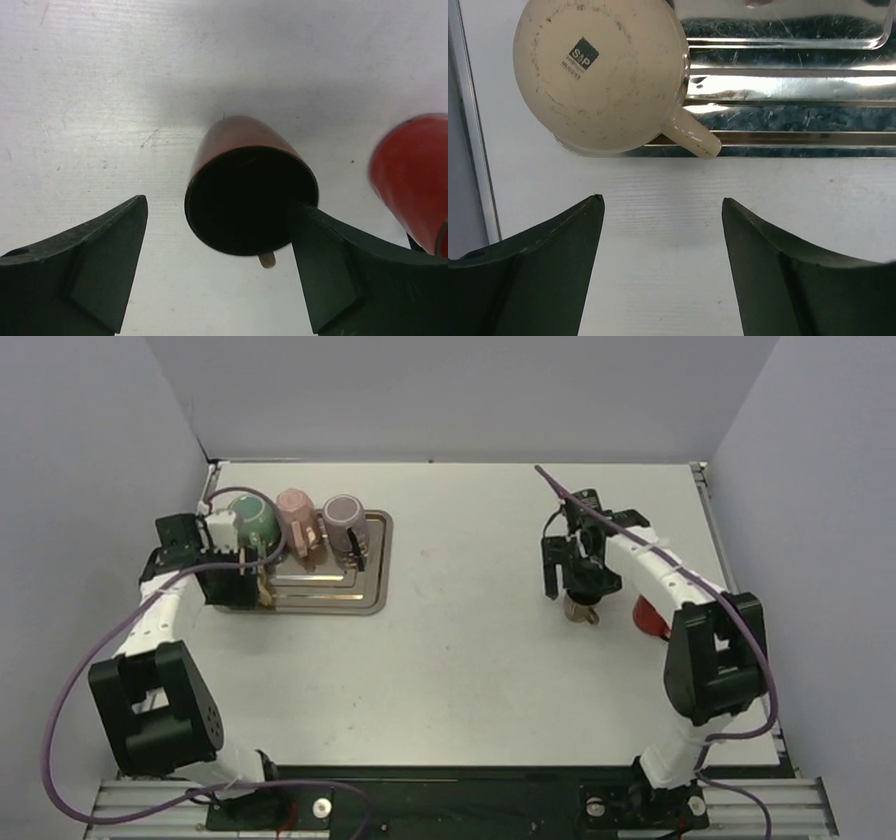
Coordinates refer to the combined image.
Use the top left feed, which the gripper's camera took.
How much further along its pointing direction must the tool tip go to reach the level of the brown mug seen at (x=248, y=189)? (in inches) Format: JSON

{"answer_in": 1.3}

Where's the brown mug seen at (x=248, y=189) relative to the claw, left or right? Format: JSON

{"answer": "right"}

